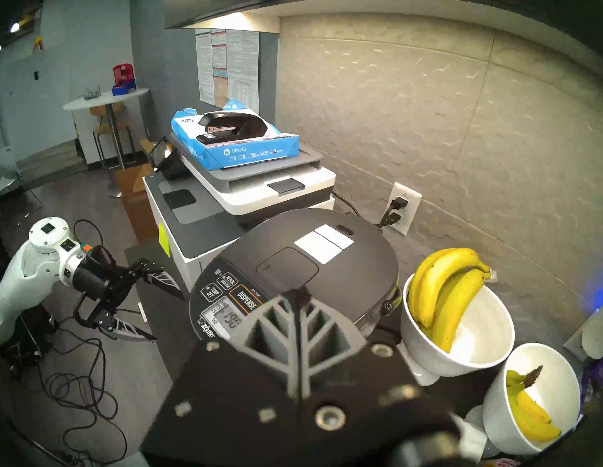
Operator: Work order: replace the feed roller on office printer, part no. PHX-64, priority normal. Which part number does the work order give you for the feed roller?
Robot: PHX-64
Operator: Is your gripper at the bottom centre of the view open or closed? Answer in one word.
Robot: Closed
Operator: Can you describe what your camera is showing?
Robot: A gripper is in front of a dark round-topped appliance with a digital display, with a printer behind it, two white bowls of yellow fruit to the right, and a white robot arm to the left.
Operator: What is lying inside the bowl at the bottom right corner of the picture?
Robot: It is a small bunch of bananas.
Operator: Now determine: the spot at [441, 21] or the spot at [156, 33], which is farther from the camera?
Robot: spot at [156, 33]
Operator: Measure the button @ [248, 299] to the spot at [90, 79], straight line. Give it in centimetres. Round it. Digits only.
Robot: 396
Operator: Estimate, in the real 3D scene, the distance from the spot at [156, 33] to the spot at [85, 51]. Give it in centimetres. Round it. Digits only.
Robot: 171
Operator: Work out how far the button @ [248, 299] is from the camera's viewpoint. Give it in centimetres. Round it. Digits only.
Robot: 25
